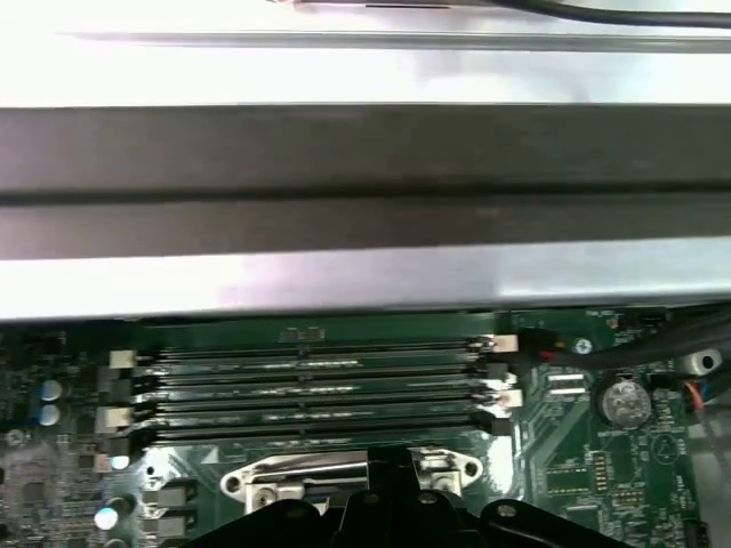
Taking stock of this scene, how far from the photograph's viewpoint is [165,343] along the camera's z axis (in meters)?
0.180

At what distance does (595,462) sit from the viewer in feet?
0.610

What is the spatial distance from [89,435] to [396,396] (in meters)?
0.121

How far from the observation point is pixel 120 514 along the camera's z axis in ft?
0.544

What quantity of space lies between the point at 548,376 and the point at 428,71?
0.522 ft

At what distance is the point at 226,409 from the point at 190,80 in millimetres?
158

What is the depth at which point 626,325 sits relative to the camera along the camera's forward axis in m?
0.195

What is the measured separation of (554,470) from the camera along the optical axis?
0.184m

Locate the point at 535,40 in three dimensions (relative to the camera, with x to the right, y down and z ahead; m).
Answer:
(0.089, -0.126, 0.235)

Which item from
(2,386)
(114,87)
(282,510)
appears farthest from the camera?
(114,87)

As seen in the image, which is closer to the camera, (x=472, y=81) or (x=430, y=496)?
(x=430, y=496)

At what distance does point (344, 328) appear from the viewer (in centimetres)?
18.6

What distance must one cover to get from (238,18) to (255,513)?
0.225m

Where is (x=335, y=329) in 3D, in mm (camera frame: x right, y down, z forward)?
(-13, 20, 186)

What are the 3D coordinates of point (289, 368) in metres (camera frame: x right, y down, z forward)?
(-0.031, 0.036, 0.182)

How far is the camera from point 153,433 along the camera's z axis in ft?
0.566

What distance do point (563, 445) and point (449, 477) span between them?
5.1cm

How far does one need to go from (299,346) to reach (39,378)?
0.103 m

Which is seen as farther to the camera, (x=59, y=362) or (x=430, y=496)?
(x=59, y=362)

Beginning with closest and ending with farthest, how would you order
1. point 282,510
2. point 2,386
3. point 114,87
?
point 282,510 < point 2,386 < point 114,87

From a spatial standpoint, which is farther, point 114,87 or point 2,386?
point 114,87

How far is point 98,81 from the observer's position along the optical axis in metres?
0.217

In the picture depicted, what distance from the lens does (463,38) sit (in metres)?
0.233
